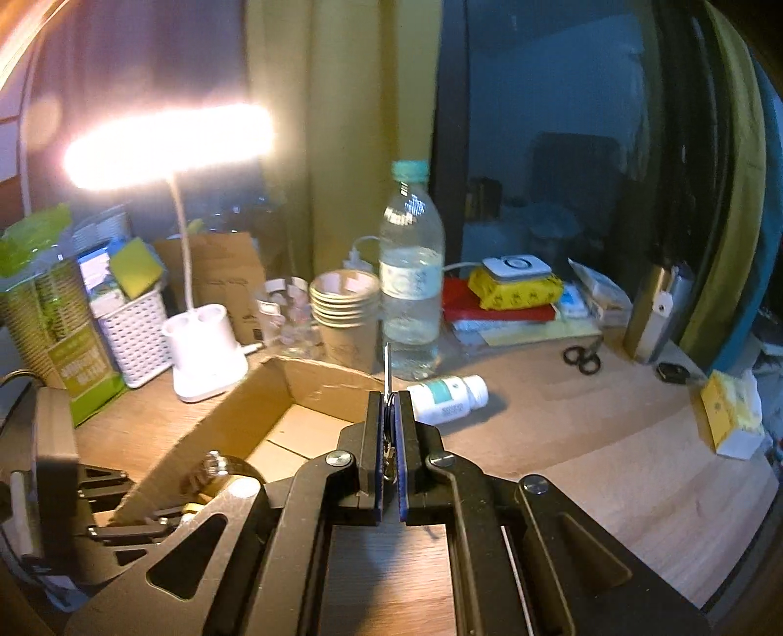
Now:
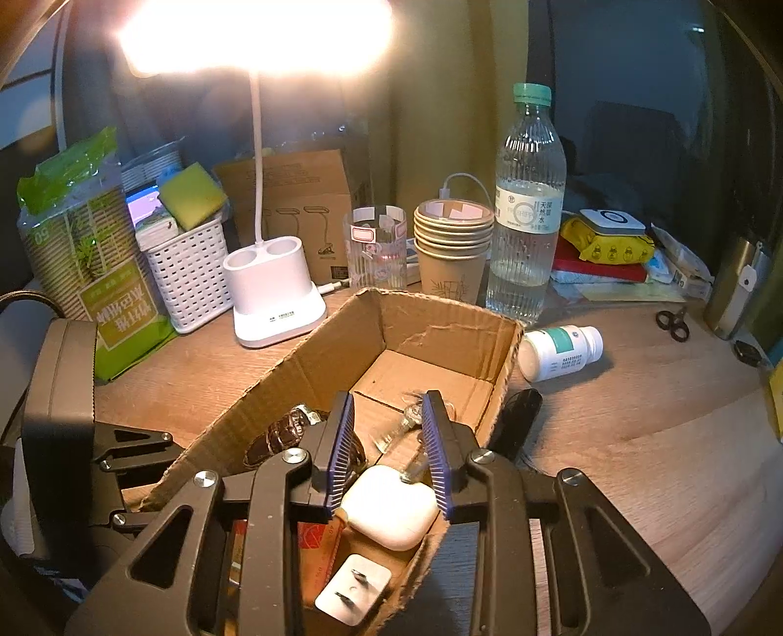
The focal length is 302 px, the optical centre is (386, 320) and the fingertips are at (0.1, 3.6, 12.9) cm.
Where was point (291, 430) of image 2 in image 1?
[208, 470]
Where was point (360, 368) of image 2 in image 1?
[271, 420]
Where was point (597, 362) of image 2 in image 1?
[486, 407]
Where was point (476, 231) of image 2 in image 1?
[362, 302]
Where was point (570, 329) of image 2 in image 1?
[452, 382]
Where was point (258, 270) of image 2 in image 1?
[190, 335]
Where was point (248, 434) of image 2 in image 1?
[181, 472]
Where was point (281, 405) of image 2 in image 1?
[205, 451]
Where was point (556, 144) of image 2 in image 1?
[431, 214]
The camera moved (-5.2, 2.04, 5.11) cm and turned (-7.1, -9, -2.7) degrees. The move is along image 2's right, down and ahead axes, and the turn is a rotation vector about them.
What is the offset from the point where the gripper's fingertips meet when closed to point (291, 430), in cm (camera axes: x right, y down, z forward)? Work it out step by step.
In image 1: (208, 470)
Lens distortion: too large to triangulate
Estimated depth ≈ 14.2 cm
Right of the camera ≈ -4.8 cm
Down from the camera ≈ 5.6 cm
From the fingertips = (right, down, depth) - fingertips = (-4.8, 5.6, 14.2) - (0.1, 3.6, 12.9) = (-4.9, 2.0, 1.3) cm
Is that point where the fingertips would close? no
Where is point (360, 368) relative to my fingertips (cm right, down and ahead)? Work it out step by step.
In image 1: (271, 420)
Lens distortion: too large to triangulate
Estimated depth ≈ 25.1 cm
Right of the camera = (x - centre x) * depth / focal length = (360 - 386) * 25.1 / 302 = -2.2 cm
Down from the camera = (y - centre y) * depth / focal length = (368 - 320) * 25.1 / 302 = 4.0 cm
From the fingertips = (right, down, depth) - fingertips = (-2.2, 4.0, 25.1) - (0.1, 3.6, 12.9) = (-2.3, 0.4, 12.2) cm
Is that point where the fingertips would close? no
